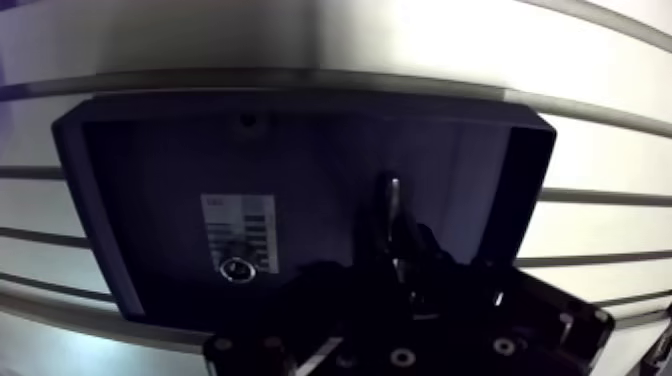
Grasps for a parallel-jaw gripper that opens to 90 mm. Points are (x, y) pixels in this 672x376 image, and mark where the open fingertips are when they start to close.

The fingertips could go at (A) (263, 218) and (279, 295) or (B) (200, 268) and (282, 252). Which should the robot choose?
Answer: B

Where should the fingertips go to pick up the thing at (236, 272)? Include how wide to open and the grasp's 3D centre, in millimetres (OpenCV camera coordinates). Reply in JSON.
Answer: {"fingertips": [[234, 234], [245, 288]], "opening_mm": 37, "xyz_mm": [-42, 37, 194]}

